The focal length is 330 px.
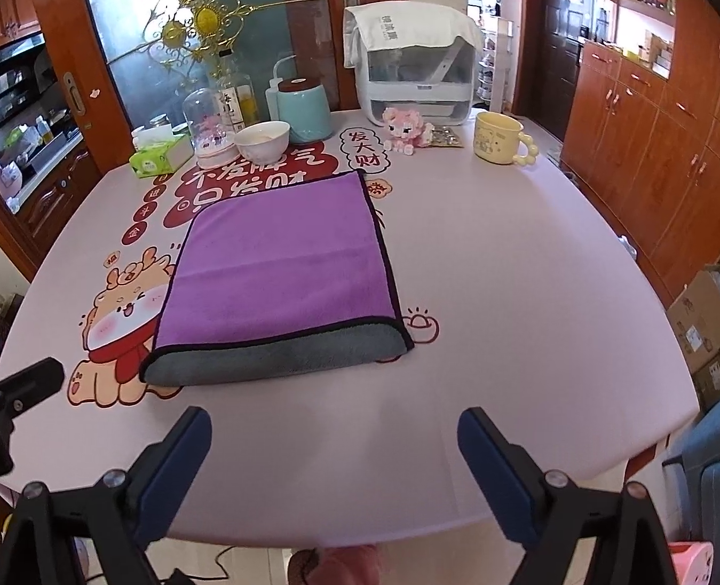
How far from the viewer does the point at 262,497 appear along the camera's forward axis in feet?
0.767

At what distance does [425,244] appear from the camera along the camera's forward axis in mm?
421

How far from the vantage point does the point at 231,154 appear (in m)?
0.601

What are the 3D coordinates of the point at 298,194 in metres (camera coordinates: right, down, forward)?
(-0.096, -0.157, 0.497)

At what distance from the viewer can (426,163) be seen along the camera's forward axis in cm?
56.0

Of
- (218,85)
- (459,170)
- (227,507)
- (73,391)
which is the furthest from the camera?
(218,85)

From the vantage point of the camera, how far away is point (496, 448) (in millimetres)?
85

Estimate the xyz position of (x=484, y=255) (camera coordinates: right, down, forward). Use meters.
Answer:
(0.164, -0.050, 0.405)

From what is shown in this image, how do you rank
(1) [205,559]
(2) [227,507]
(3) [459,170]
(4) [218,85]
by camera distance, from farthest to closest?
1. (1) [205,559]
2. (4) [218,85]
3. (3) [459,170]
4. (2) [227,507]

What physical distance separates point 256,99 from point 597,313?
2.691 feet

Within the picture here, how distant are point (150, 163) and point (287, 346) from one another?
60.7 cm

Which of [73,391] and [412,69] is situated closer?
[73,391]

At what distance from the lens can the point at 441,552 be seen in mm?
709

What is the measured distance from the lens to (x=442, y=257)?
0.406 meters

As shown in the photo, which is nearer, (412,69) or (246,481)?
(246,481)

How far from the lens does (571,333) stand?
1.075ft

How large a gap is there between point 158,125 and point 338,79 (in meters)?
0.472

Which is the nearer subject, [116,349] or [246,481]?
[246,481]

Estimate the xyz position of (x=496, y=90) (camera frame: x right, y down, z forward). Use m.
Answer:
(1.330, -1.940, 2.484)

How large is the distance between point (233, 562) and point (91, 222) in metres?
1.031

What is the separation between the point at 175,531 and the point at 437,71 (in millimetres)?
860

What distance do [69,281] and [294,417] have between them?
0.518m

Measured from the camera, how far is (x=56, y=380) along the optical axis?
0.105 meters
